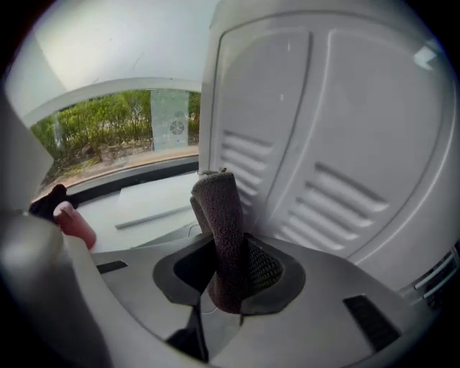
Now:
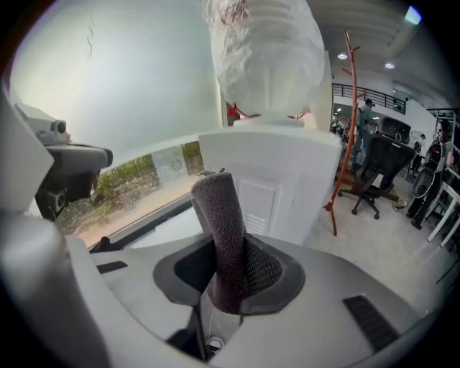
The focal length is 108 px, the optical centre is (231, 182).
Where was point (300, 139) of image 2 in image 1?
moved
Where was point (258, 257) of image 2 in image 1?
on the gripper
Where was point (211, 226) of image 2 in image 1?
on the gripper
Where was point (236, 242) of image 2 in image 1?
on the gripper
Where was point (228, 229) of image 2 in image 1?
on the gripper
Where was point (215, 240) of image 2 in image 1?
on the gripper
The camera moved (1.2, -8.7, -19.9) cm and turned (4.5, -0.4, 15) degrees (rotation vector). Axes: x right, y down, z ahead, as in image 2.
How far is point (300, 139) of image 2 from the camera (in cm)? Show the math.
In image 1: it moved, so can't triangulate
Depth ≈ 12.6 cm
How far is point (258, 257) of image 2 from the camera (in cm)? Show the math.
In image 1: it moves with the camera, so can't triangulate
Depth ≈ 7.6 cm
